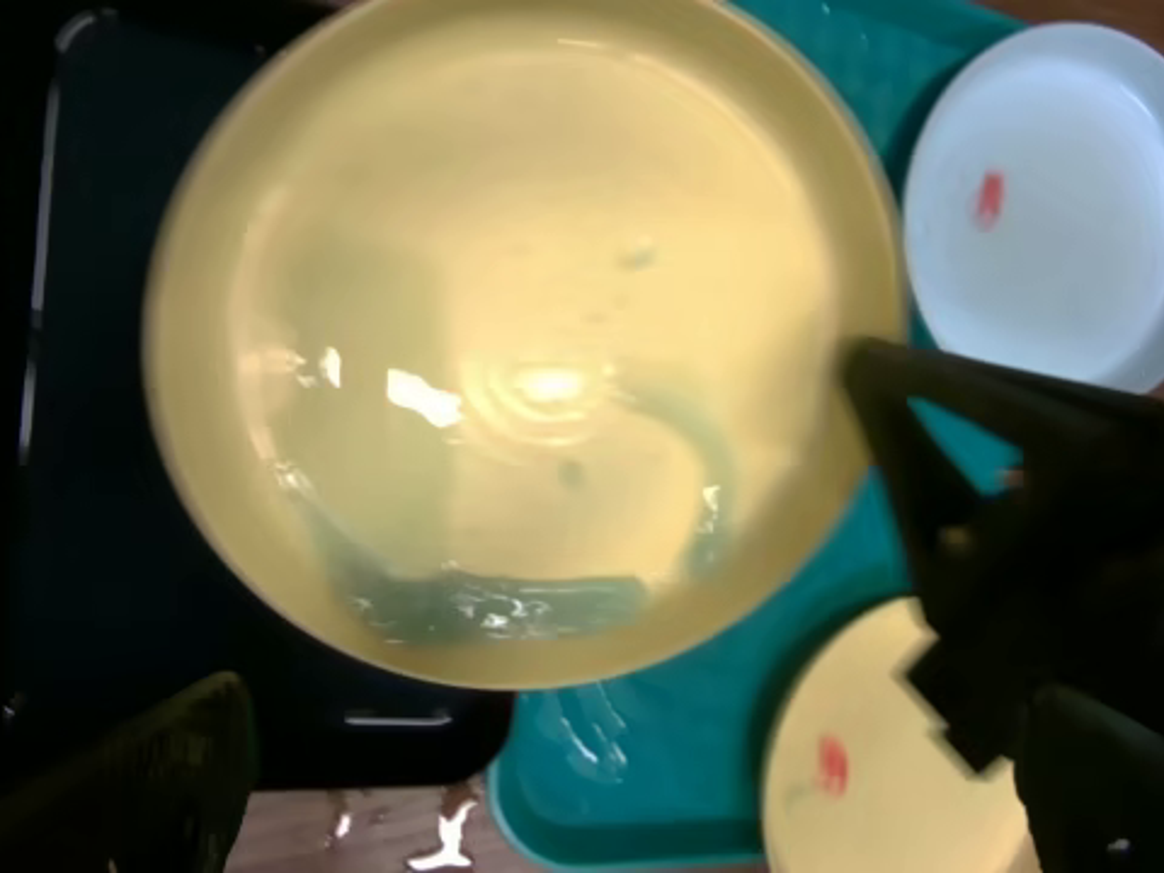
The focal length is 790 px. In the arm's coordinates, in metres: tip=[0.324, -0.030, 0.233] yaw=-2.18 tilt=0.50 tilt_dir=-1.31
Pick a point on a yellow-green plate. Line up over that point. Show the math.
Yellow-green plate: at (515, 340)
Spot straight below the gripper: (473, 520)
Gap right in the image ≈ 0.009 m
Gap up in the image ≈ 0.050 m
Image right, in the arm's axes = (cos(yaw), sin(yaw)) = (cos(-2.18), sin(-2.18)) = (-0.572, -0.820)
Image up, in the arm's axes = (-sin(yaw), cos(yaw)) = (0.820, -0.572)
Move = gap right * image right + gap up * image up = 0.009 * (-0.572, -0.820) + 0.050 * (0.820, -0.572) = (0.036, -0.036) m
New position = tip + move = (0.324, -0.030) + (0.036, -0.036) = (0.360, -0.066) m
Length of the move = sqrt(0.036^2 + (-0.036)^2) = 0.051 m
Already lined up (within 0.02 m)? 0.051 >= 0.02, so no
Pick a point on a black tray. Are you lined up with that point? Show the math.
Black tray: at (32, 486)
Spot straight below the gripper: (473, 520)
Gap right in the image ≈ -0.141 m
Gap up in the image ≈ 0.001 m
Image right, in the arm's axes = (cos(yaw), sin(yaw)) = (cos(-2.18), sin(-2.18)) = (-0.572, -0.820)
Image up, in the arm's axes = (-sin(yaw), cos(yaw)) = (0.820, -0.572)
Move = gap right * image right + gap up * image up = -0.141 * (-0.572, -0.820) + 0.001 * (0.820, -0.572) = (0.081, 0.115) m
New position = tip + move = (0.324, -0.030) + (0.081, 0.115) = (0.405, 0.085) m
Length of the move = sqrt(0.081^2 + 0.115^2) = 0.141 m
Lined up (within 0.02 m)? 0.141 >= 0.02, so no
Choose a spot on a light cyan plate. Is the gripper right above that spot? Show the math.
Light cyan plate: at (1068, 207)
Spot straight below the gripper: (473, 520)
Gap right in the image ≈ 0.311 m
Gap up in the image ≈ 0.131 m
Image right, in the arm's axes = (cos(yaw), sin(yaw)) = (cos(-2.18), sin(-2.18)) = (-0.572, -0.820)
Image up, in the arm's axes = (-sin(yaw), cos(yaw)) = (0.820, -0.572)
Move = gap right * image right + gap up * image up = 0.311 * (-0.572, -0.820) + 0.131 * (0.820, -0.572) = (-0.070, -0.330) m
New position = tip + move = (0.324, -0.030) + (-0.070, -0.330) = (0.254, -0.360) m
Length of the move = sqrt((-0.070)^2 + (-0.330)^2) = 0.337 m
Lined up (within 0.02 m)? 0.337 >= 0.02, so no
